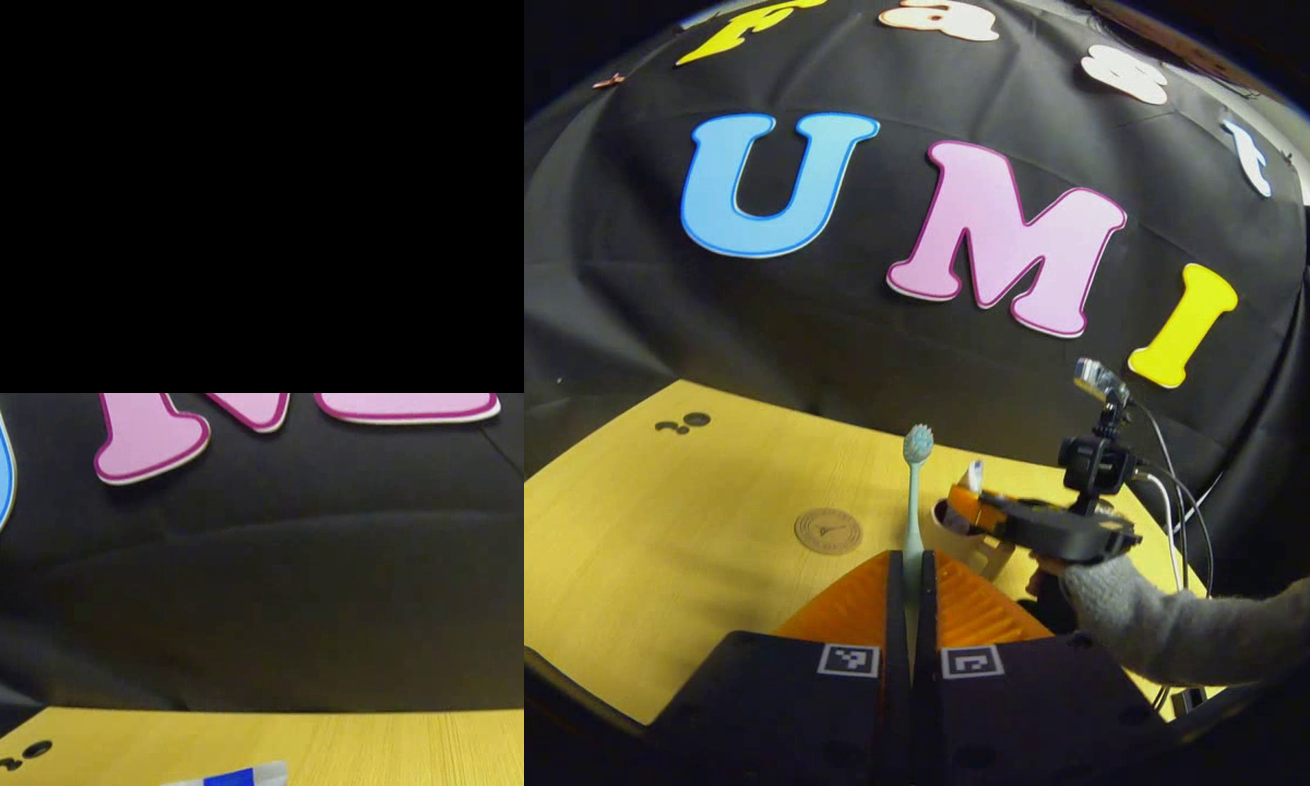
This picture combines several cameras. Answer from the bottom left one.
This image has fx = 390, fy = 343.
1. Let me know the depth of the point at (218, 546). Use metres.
~0.349 m
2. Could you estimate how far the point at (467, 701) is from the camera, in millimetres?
~352 mm
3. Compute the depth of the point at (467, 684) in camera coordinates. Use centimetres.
~34.2 cm
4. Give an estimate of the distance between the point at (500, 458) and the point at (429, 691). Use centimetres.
~27.4 cm
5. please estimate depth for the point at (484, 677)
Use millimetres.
~333 mm
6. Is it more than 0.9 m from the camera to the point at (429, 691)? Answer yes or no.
No
